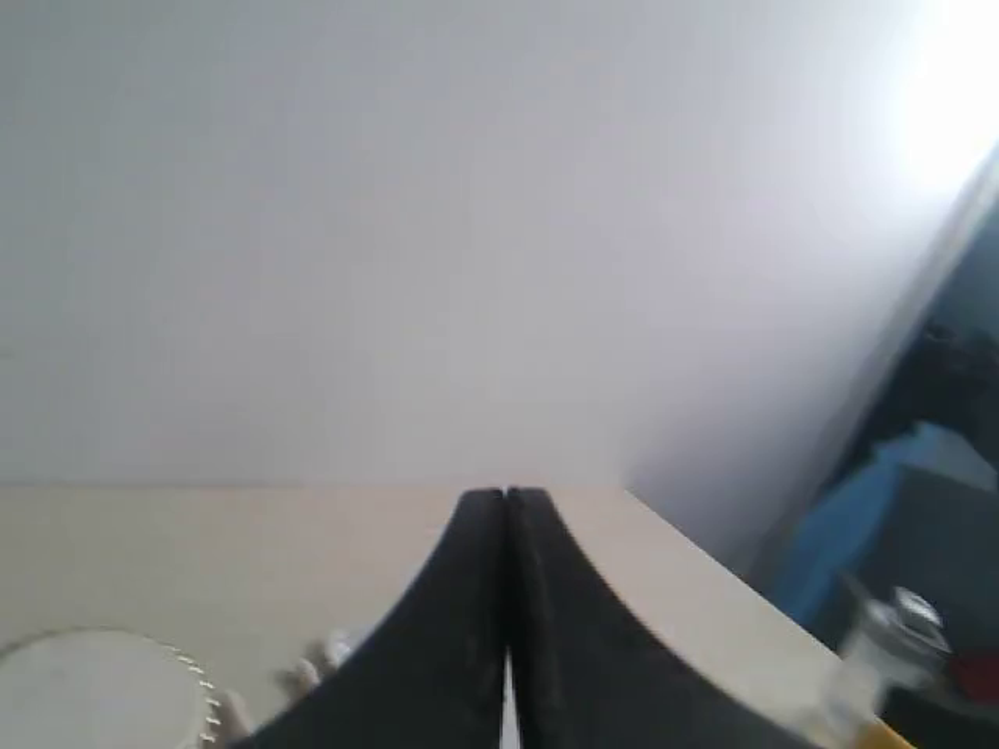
(1) How far is the drum at (78, 687) from my fingertips in metres? Round it.
Solution: roughly 0.36 m
